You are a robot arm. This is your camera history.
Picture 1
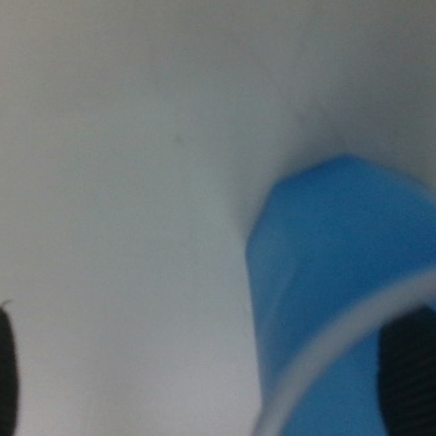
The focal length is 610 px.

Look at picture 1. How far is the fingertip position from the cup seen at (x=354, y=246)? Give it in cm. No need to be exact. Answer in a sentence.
The distance from the fingertips to the cup seen at (x=354, y=246) is 5cm.

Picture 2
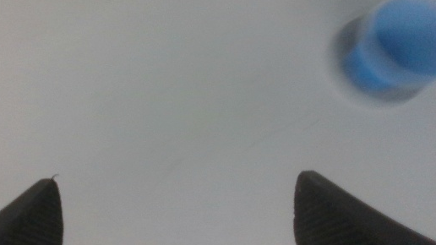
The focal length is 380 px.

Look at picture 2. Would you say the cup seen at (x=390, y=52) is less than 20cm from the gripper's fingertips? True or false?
false

